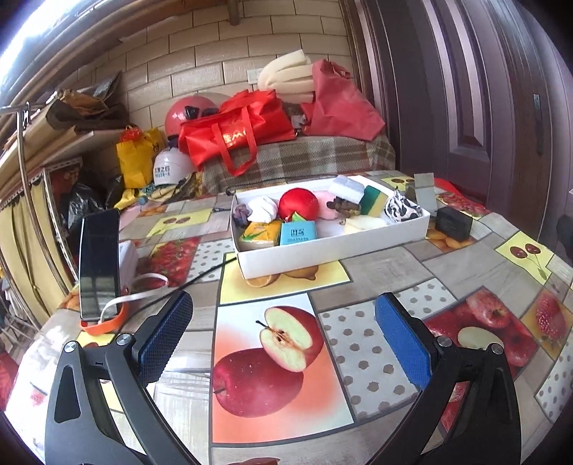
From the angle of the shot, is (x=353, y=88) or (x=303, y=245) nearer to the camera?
(x=303, y=245)

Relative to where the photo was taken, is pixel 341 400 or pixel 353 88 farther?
pixel 353 88

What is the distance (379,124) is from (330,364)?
76.2 centimetres

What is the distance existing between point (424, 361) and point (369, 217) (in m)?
0.293

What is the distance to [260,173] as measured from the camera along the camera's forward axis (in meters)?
0.752

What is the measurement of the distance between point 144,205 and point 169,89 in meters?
0.615

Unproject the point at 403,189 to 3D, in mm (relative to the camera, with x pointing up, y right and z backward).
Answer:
(116, 308, -505)

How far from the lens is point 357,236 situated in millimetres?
262

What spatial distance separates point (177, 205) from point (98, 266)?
41.7cm

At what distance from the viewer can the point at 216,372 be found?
15.6cm

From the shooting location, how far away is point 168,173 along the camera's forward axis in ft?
2.542

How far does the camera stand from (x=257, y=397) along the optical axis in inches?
5.29

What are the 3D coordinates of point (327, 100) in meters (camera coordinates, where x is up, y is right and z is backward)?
(0.469, 0.153, -0.663)

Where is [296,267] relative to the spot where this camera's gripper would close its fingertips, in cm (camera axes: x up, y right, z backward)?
(-0.5, 1.6, -13.6)

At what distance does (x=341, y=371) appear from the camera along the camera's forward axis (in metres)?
0.148

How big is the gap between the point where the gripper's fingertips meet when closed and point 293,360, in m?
0.079

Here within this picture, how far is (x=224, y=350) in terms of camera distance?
0.585ft

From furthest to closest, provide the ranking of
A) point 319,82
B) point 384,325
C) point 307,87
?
point 307,87 → point 319,82 → point 384,325

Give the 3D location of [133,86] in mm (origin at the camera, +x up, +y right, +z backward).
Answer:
(779, -789, -758)

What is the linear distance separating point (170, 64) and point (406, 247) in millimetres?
1245

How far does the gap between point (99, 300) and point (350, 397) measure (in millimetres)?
295

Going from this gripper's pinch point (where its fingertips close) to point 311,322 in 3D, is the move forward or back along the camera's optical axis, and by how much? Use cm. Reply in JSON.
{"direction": "forward", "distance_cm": 6.9}

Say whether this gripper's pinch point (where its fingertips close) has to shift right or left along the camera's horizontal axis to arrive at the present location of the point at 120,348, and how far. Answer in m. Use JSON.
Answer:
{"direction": "left", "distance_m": 0.058}

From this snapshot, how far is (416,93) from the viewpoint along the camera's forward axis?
0.634m

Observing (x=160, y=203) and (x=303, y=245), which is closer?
(x=303, y=245)

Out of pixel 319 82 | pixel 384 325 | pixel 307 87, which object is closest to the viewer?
pixel 384 325

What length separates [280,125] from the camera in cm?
70.9
